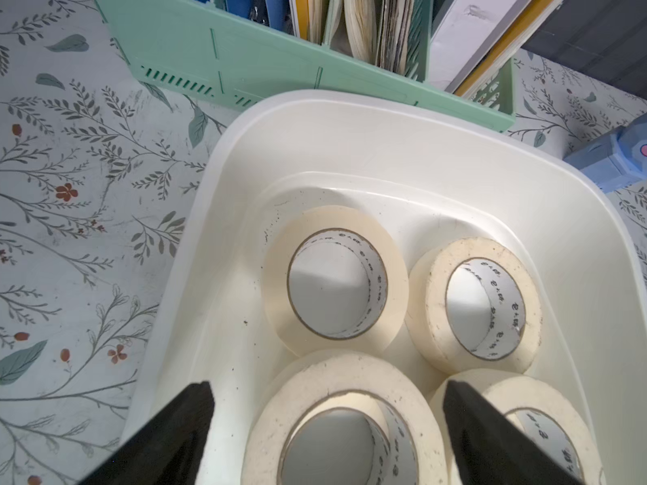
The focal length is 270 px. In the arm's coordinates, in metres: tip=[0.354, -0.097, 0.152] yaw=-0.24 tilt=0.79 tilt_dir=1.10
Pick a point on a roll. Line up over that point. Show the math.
Roll: pixel (340, 374)
Spot straight below the gripper: (299, 370)
Offset right in the picture ≈ 0.024 m
Offset up in the picture ≈ -0.002 m
Picture right, in the arm's axes = (cos(yaw), sin(yaw)) = (cos(-0.24), sin(-0.24)) = (0.971, -0.238)
Picture up, in the arm's axes = (-sin(yaw), cos(yaw)) = (0.238, 0.971)
Move = offset right × picture right + offset up × picture up = 0.024 × (0.971, -0.238) + (-0.002) × (0.238, 0.971) = (0.023, -0.008) m
New position = tip + move = (0.354, -0.097) + (0.023, -0.008) = (0.377, -0.105) m
Distance to move = √(0.023² + (-0.008)²) = 0.024 m
Lined up already (within 0.02 m)? 0.024 ≥ 0.02, so no
